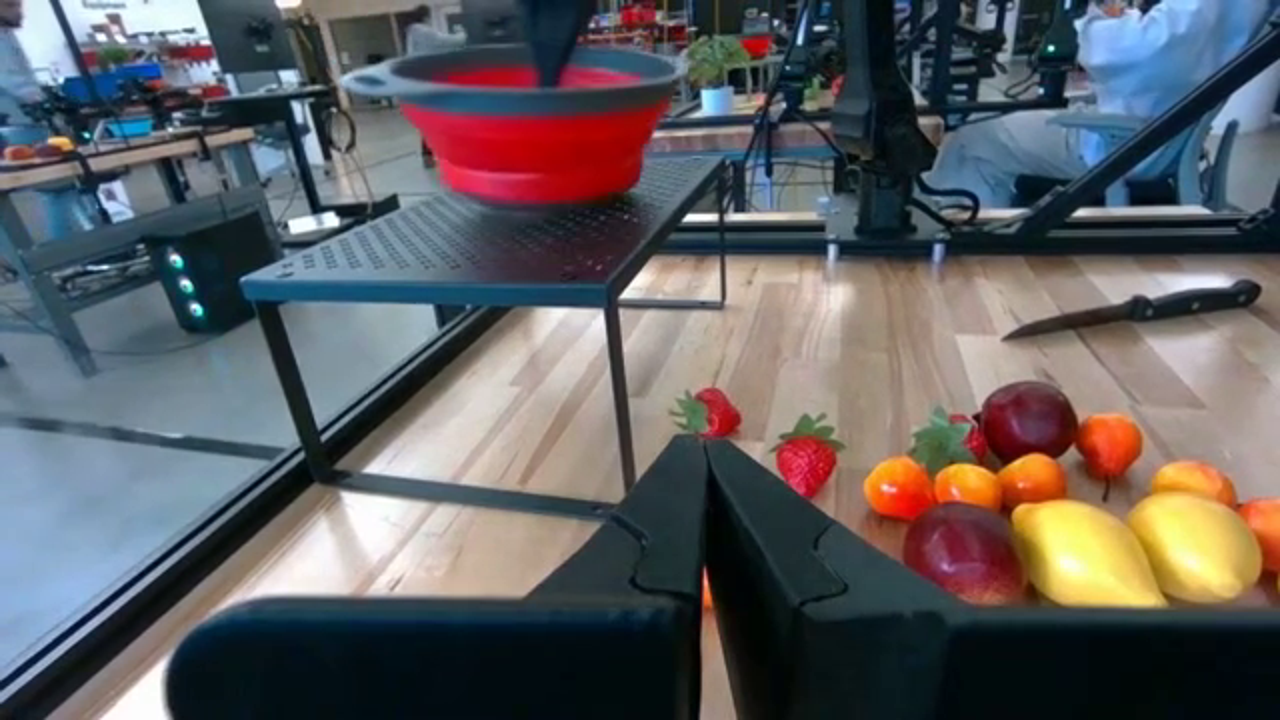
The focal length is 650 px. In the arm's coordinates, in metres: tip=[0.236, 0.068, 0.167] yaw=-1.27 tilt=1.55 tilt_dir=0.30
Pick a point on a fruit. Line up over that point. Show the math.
Fruit: pixel (1193, 533)
Where the gripper would land: below the picture
Offset right in the picture ≈ 0.209 m
Offset up in the picture ≈ 0.131 m
Picture right, in the arm's axes = (cos(yaw), sin(yaw)) = (cos(-1.27), sin(-1.27)) = (0.296, -0.955)
Picture up, in the arm's axes = (-sin(yaw), cos(yaw)) = (0.955, 0.296)
Move = offset right * picture right + offset up * picture up = 0.209 * (0.296, -0.955) + 0.131 * (0.955, 0.296) = (0.187, -0.161) m
New position = tip + move = (0.236, 0.068) + (0.187, -0.161) = (0.423, -0.093) m
Length of the move = sqrt(0.187^2 + (-0.161)^2) = 0.247 m
Lined up before the move (within 0.02 m)? 0.247 >= 0.02, so no
